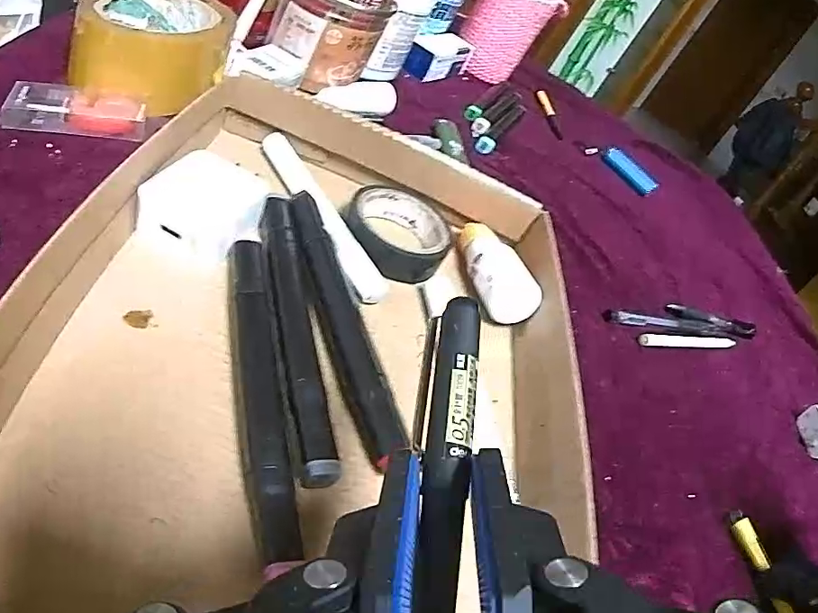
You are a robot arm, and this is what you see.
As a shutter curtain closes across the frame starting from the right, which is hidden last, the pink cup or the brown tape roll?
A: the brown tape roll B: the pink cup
A

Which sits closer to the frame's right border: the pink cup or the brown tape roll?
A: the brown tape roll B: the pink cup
B

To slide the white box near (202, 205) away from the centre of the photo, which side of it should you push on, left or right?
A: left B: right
B

